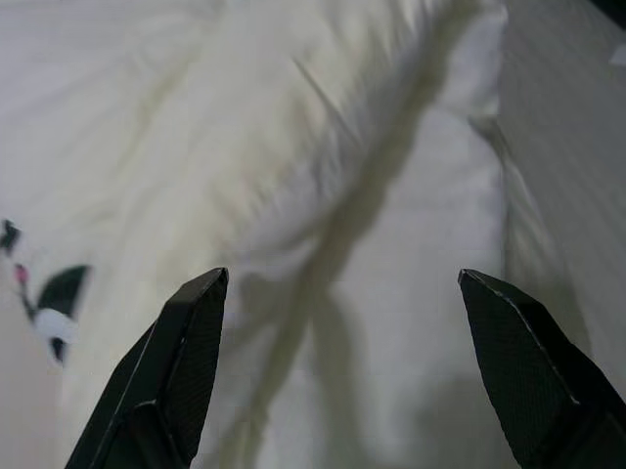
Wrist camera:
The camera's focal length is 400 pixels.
Please estimate how far the surface at <441, 104> lies from the surface at <399, 262>. -> 12.0cm.
Quick check: how far is the surface at <464, 189> from the surface at <603, 424>? -> 17.8cm.
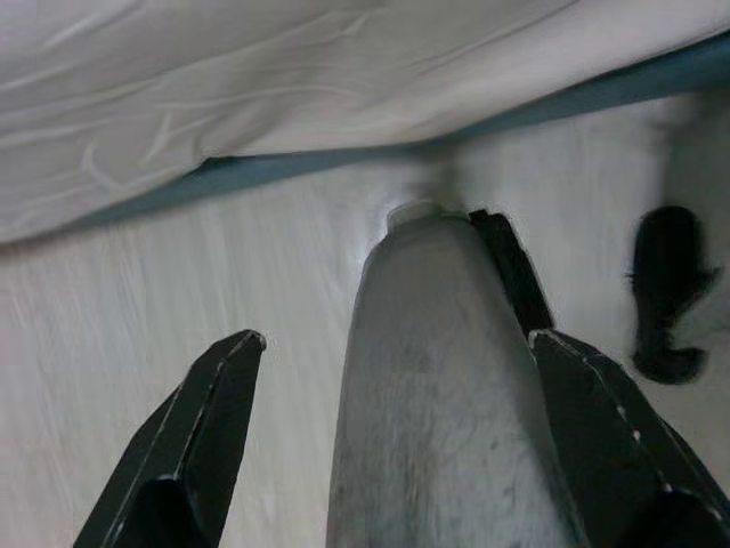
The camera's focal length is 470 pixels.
Please estimate how far the surface at <610, 444> lies from the surface at <646, 291>. -> 50.0cm.
Quick check: how far is the surface at <201, 404> from the surface at <209, 265>? -> 56.0cm.
